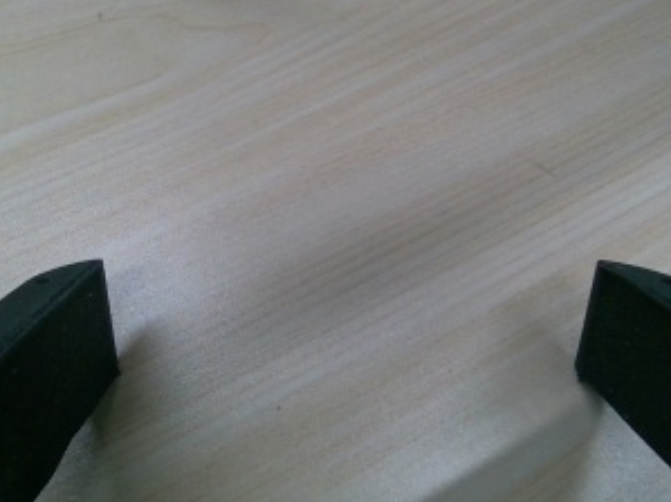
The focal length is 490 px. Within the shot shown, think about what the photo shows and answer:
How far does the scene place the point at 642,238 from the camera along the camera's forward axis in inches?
4.59

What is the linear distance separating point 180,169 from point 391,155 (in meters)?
0.052

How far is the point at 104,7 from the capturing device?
0.142m

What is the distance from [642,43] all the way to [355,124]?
0.294ft

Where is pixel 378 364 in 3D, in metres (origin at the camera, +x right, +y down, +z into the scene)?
(0.008, 0.023, 0.100)

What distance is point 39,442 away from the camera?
65mm

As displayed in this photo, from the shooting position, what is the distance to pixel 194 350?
99 mm

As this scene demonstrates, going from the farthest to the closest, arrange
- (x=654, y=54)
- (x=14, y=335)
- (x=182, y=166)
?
(x=654, y=54)
(x=182, y=166)
(x=14, y=335)

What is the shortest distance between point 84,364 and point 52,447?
0.013 m

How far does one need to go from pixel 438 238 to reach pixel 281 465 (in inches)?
2.34

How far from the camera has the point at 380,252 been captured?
4.37 inches

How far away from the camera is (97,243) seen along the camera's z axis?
4.25 inches

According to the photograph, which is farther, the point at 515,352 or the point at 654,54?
the point at 654,54

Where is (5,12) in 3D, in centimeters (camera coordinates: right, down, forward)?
(-9.9, -7.2, 13.9)

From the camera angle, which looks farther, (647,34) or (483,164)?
(647,34)

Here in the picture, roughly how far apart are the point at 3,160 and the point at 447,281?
112 mm

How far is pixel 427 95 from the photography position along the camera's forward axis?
0.133m

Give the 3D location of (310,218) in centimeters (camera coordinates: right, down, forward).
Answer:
(-0.6, -0.8, 11.4)

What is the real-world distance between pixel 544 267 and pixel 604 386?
0.030 m

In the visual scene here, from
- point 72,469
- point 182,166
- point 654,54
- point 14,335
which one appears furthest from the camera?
point 654,54

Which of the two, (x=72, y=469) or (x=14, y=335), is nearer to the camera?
(x=14, y=335)

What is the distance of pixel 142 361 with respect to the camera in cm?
9.7

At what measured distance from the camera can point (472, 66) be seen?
0.139m
